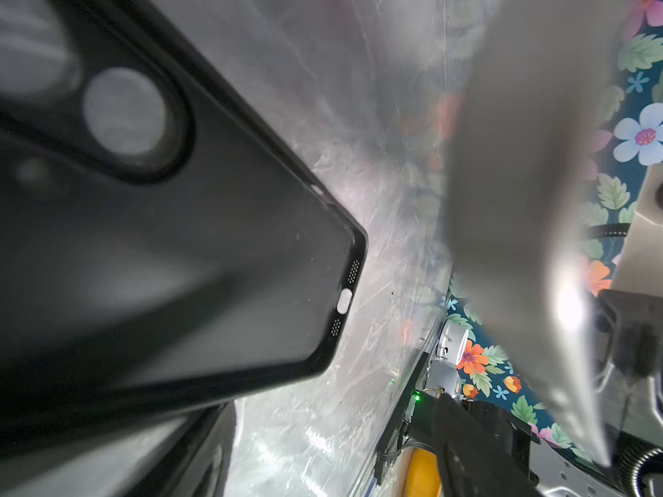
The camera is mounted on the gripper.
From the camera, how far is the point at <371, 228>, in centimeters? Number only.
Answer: 17.6
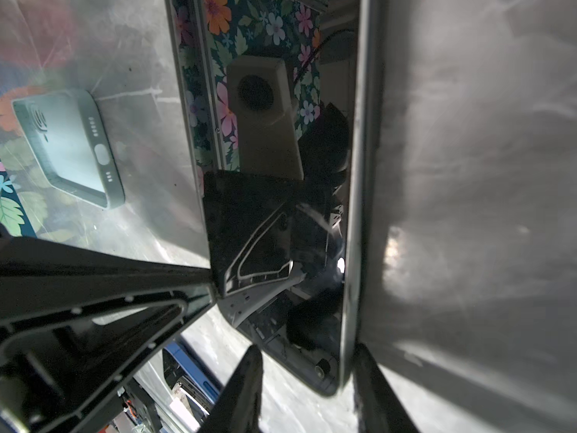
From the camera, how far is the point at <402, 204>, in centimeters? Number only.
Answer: 7.0
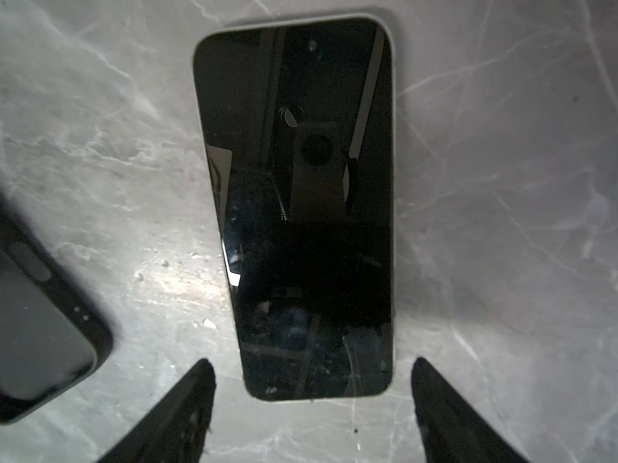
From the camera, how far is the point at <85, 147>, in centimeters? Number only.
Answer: 10.4
